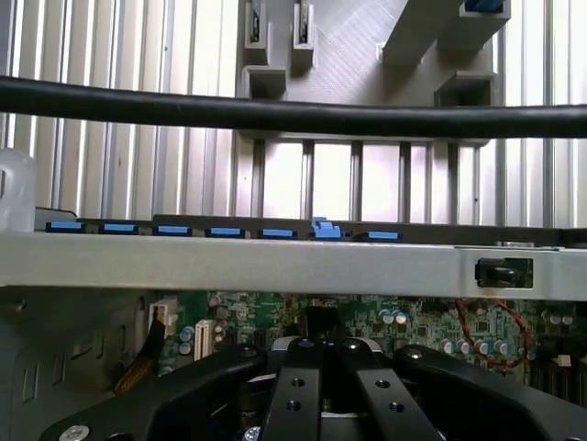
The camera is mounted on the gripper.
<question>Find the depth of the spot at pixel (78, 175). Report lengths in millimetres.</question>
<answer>about 282 mm</answer>
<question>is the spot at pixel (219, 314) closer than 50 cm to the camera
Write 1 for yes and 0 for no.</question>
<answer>1</answer>
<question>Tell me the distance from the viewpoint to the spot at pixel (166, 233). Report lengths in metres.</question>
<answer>about 0.133 m</answer>
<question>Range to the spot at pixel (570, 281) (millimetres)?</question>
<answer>about 118 mm</answer>
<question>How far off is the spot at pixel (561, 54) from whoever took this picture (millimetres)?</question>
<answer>about 303 mm</answer>
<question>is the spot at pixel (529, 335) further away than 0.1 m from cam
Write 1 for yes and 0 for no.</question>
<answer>1</answer>
